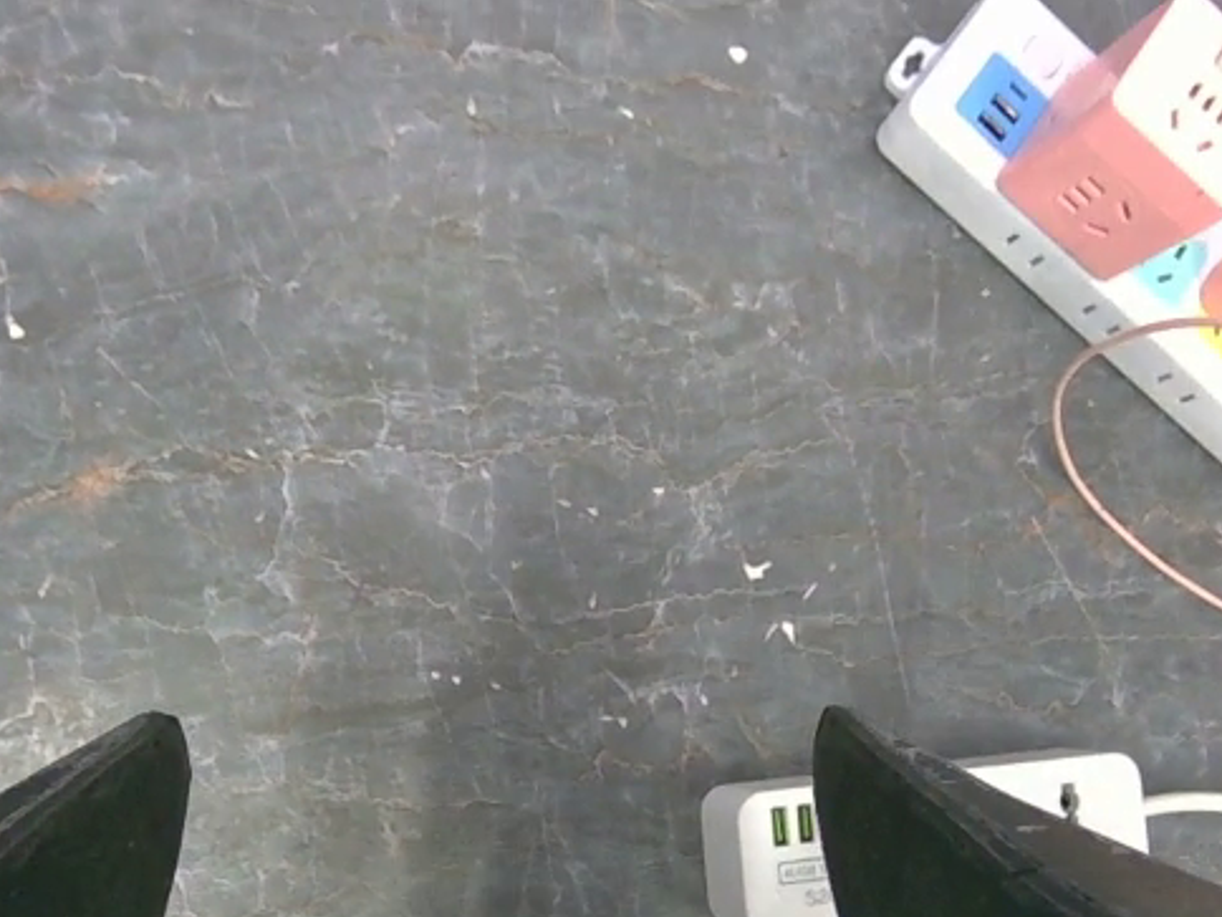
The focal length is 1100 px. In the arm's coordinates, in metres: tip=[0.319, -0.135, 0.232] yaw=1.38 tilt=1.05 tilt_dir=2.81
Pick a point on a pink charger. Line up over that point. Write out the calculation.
Pink charger: pixel (1165, 127)
Going straight down, the gripper lands at: (353, 758)
Offset right in the picture ≈ 0.253 m
Offset up in the picture ≈ 0.200 m
Picture right, in the arm's axes = (cos(yaw), sin(yaw)) = (cos(1.38), sin(1.38)) = (0.190, 0.982)
Picture up, in the arm's axes = (-sin(yaw), cos(yaw)) = (-0.982, 0.190)
Move = offset right × picture right + offset up × picture up = 0.253 × (0.190, 0.982) + 0.200 × (-0.982, 0.190) = (-0.148, 0.286) m
New position = tip + move = (0.319, -0.135) + (-0.148, 0.286) = (0.171, 0.151) m
Distance to move = √((-0.148)² + 0.286²) = 0.322 m
Lined up before moving (within 0.02 m)? 0.322 ≥ 0.02, so no
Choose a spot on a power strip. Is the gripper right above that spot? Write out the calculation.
Power strip: pixel (771, 898)
Going straight down, the gripper lands at: (353, 758)
Offset right in the picture ≈ 0.134 m
Offset up in the picture ≈ -0.047 m
Picture right, in the arm's axes = (cos(yaw), sin(yaw)) = (cos(1.38), sin(1.38)) = (0.190, 0.982)
Picture up, in the arm's axes = (-sin(yaw), cos(yaw)) = (-0.982, 0.190)
Move = offset right × picture right + offset up × picture up = 0.134 × (0.190, 0.982) + (-0.047) × (-0.982, 0.190) = (0.072, 0.123) m
New position = tip + move = (0.319, -0.135) + (0.072, 0.123) = (0.391, -0.012) m
Distance to move = √(0.072² + 0.123²) = 0.143 m
Lined up (within 0.02 m)? 0.143 ≥ 0.02, so no
